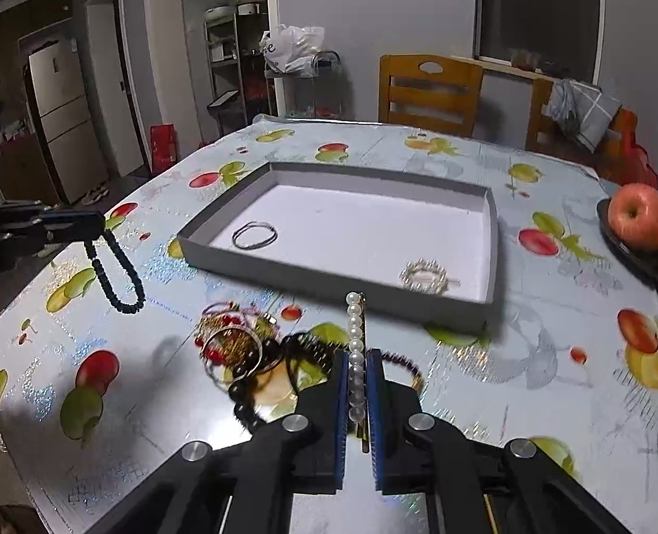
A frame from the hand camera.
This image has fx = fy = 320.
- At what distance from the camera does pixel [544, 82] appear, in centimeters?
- Maybe 81.0 centimeters.
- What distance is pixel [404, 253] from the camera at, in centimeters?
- Depth: 30.7 centimeters.
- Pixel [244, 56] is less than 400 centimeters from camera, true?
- yes
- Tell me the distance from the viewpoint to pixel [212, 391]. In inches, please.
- It's about 8.2 inches away.
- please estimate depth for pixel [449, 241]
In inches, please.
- Approximately 12.5 inches.
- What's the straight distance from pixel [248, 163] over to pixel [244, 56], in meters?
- About 2.208 meters, straight-line.
